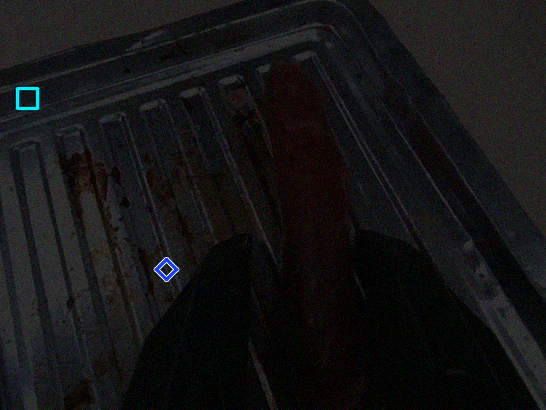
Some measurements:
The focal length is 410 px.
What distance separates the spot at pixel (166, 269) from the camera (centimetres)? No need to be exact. 11 cm
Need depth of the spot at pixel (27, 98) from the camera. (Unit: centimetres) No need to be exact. 13 cm
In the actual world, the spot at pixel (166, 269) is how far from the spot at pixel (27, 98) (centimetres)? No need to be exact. 8 cm
